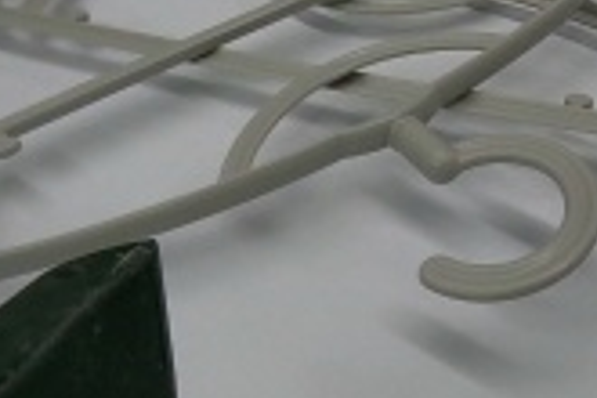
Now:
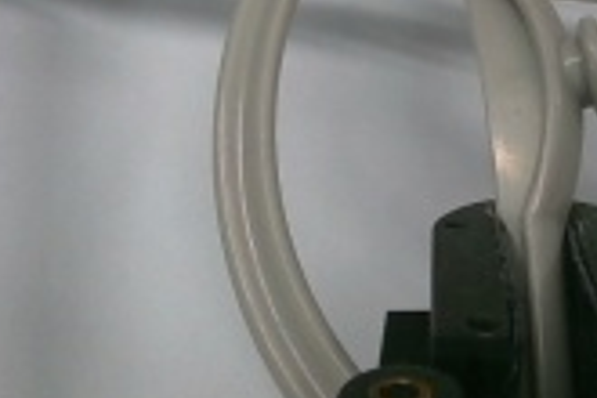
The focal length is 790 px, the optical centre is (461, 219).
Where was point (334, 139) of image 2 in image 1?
[367, 171]
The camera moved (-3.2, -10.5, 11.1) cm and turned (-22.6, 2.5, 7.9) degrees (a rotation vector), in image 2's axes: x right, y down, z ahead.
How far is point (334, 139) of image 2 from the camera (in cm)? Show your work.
In image 1: (367, 171)
Lens distortion: small
Corrected for the turn = (367, 171) rotated by (22.6, -2.5, -7.9) degrees = (290, -150)
Parallax in y = -150 - 139 = -289 px
Pixels from centre = -150 - 219 = -369 px
Depth = (focal length * move down - pixels from centre * move ahead) / parallax = (790 * (-10.5) - (-369) * 11.1) / (-289) = (-8295 - (-4095.9)) / (-289) = -4199.1 / (-289) = 14.5 cm
